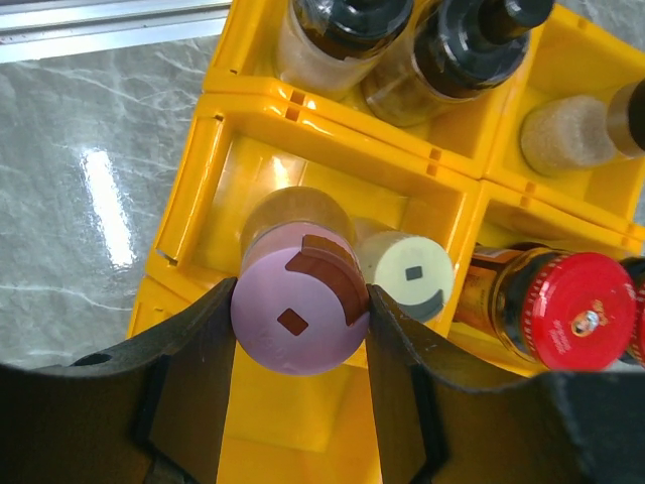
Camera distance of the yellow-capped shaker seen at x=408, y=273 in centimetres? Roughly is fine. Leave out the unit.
20
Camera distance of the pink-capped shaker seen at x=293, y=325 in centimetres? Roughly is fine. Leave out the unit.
13
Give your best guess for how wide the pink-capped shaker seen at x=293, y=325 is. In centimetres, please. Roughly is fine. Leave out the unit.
4
